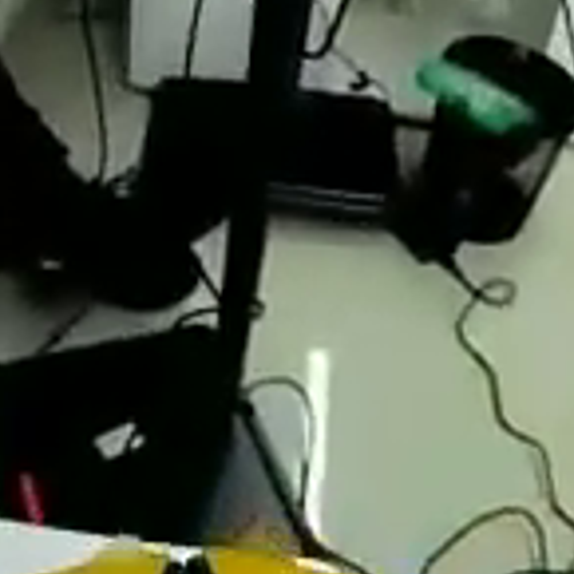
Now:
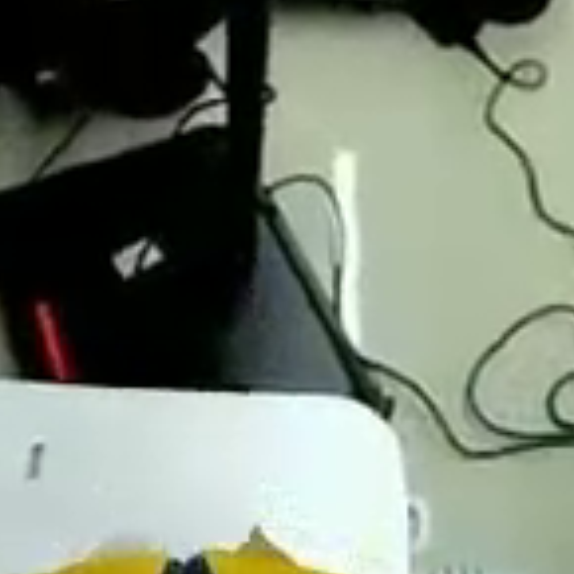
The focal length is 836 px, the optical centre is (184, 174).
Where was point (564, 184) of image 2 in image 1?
[524, 395]
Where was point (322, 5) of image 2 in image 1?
[310, 216]
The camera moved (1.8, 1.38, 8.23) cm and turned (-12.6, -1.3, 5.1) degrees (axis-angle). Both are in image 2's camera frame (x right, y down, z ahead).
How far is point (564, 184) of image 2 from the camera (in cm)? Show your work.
In image 1: (524, 395)
Lens distortion: too large to triangulate
Estimated depth ~ 112.7 cm
